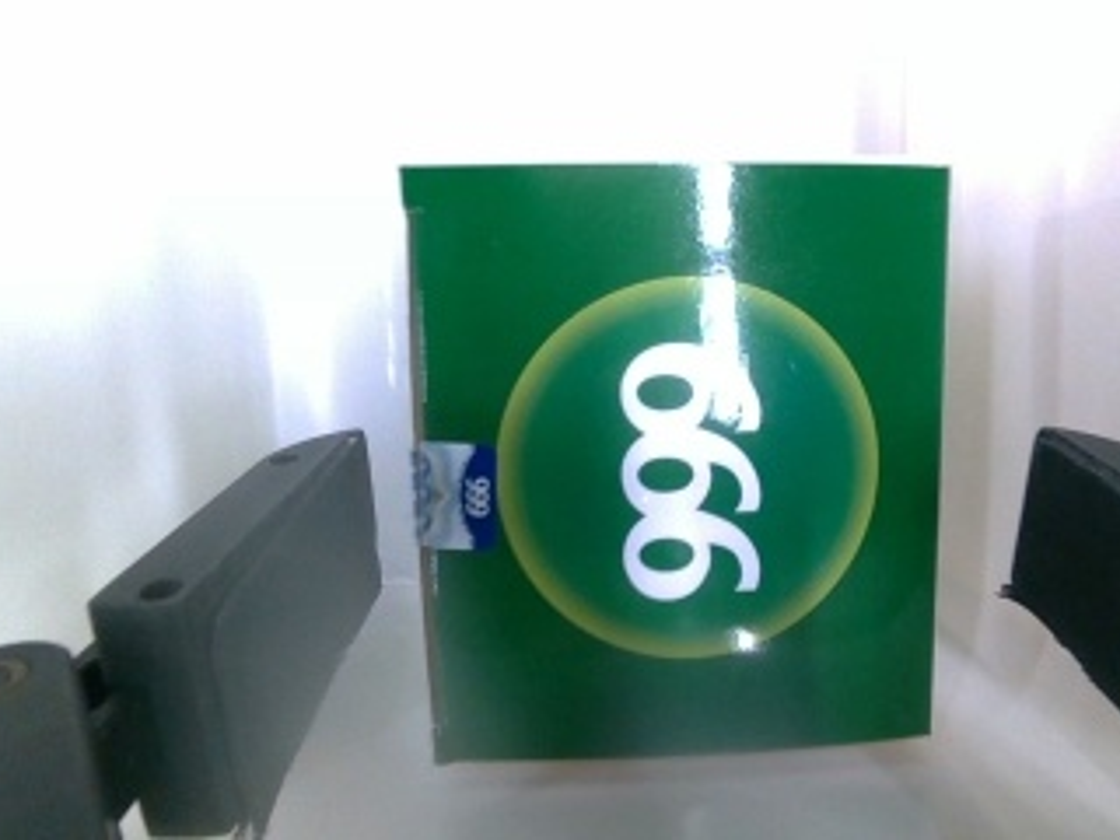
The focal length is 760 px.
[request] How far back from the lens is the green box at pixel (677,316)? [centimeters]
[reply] 10.2 cm
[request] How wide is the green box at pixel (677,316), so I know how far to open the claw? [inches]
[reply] 2.9 in
